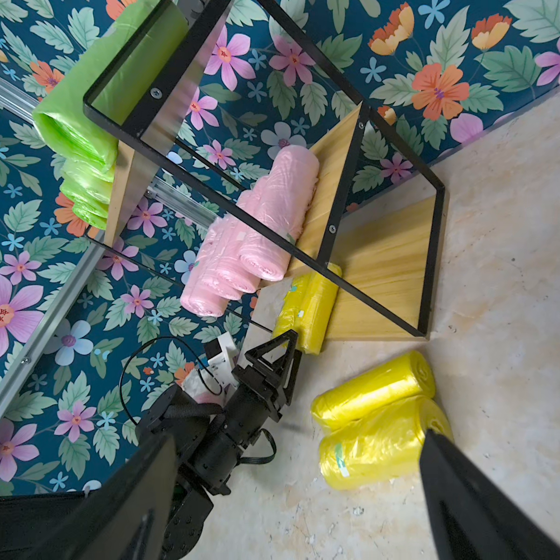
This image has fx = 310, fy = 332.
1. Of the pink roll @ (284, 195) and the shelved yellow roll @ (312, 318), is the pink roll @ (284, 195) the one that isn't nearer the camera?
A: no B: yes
A: no
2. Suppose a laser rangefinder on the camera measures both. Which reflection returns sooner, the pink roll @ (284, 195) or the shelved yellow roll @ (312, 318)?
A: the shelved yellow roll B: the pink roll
B: the pink roll
